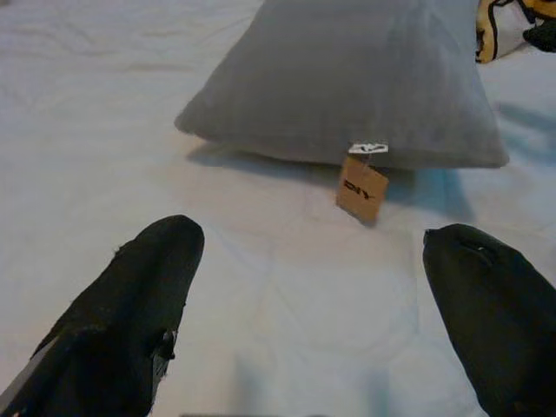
From this vantage point, how far off is the surface at (388,142)? No need to be exact. -> 26 cm
how far apart the brown tag @ (362,188) and the surface at (530,155)
No need to be exact. -> 19 cm
How far from the camera would you say the brown tag @ (362,188) is? No need to be exact. -> 29 cm
Straight-line distance, the surface at (517,234) to the surface at (493,60)? No need to be exact. -> 27 cm
Estimate the distance that separates the surface at (148,342) and the surface at (387,356). No need to be exact. -> 20 cm
Give me the depth of the surface at (387,356). No need to be exact. -> 23 cm
